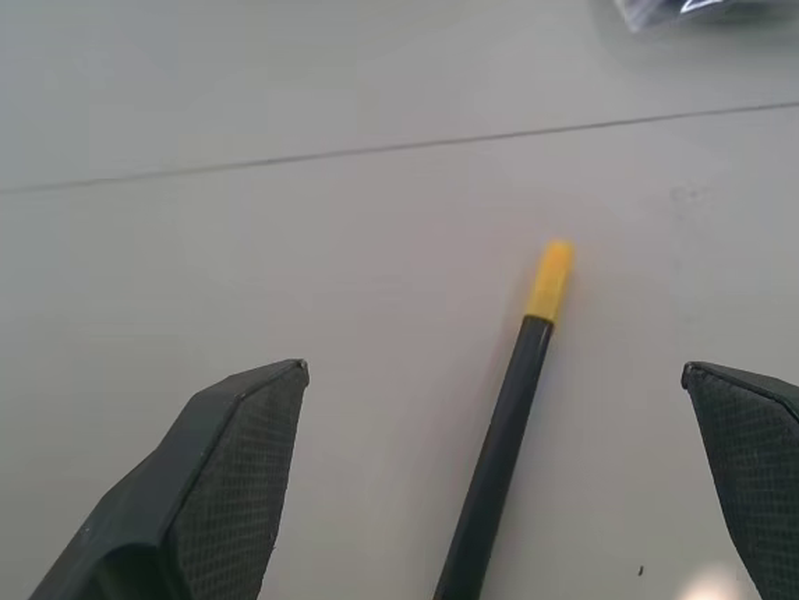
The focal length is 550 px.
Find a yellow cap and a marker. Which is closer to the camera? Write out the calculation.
Yellow cap: pixel (551, 270), depth ~ 18.2 cm
Marker: pixel (498, 451), depth ~ 14.8 cm
Depths: 14.8 < 18.2
Closer: marker
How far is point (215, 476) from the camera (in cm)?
6.5
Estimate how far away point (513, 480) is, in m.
0.15
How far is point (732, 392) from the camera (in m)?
0.09
